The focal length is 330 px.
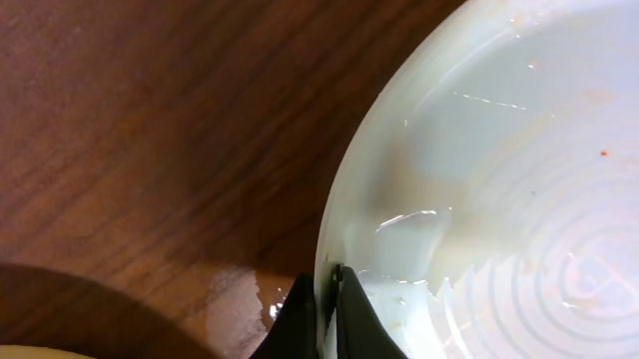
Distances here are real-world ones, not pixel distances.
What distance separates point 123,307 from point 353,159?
0.293 ft

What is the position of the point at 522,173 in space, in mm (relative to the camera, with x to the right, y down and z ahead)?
(59, -1, 92)

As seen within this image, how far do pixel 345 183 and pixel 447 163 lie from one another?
2.9 cm

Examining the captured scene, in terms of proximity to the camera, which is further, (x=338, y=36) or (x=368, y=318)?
(x=338, y=36)

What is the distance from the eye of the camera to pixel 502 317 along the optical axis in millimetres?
99

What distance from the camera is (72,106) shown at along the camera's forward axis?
0.09 meters

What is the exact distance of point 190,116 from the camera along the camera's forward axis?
9.3cm

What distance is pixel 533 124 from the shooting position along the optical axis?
89 millimetres

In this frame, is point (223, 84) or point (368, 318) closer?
point (368, 318)

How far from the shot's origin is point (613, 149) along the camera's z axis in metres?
0.09

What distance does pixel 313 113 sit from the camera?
93 mm

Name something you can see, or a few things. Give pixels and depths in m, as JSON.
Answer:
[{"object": "pale plate", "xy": [499, 199], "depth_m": 0.093}]

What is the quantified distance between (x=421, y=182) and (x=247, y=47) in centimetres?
6.2

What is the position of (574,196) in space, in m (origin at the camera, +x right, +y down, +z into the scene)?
(0.074, 0.005, 0.092)

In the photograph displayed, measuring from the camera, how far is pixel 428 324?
0.10 metres

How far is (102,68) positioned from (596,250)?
0.15m

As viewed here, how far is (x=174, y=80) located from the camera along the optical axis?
0.299 ft

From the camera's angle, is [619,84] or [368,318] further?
[619,84]
